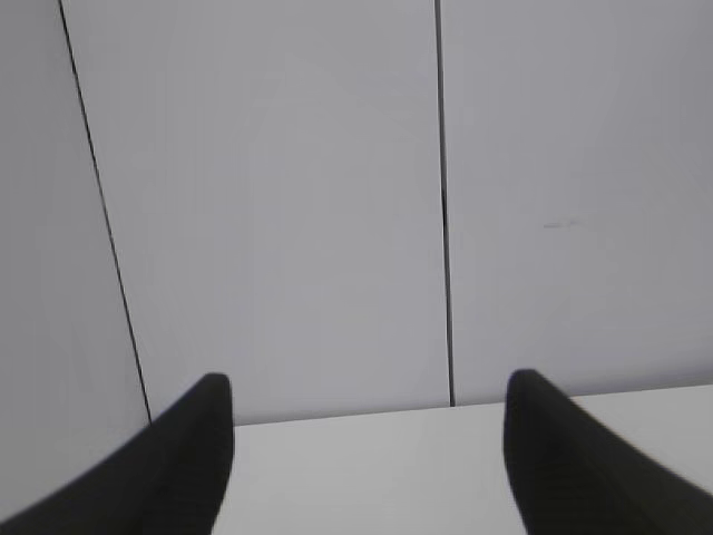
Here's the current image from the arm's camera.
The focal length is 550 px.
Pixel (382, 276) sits 665 mm from the camera.
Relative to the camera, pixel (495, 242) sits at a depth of 650 mm.
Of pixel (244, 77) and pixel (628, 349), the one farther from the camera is pixel (628, 349).
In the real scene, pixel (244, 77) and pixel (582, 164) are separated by 384 mm, point to point.
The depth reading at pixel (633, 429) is 657 mm.
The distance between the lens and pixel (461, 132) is 604 mm.
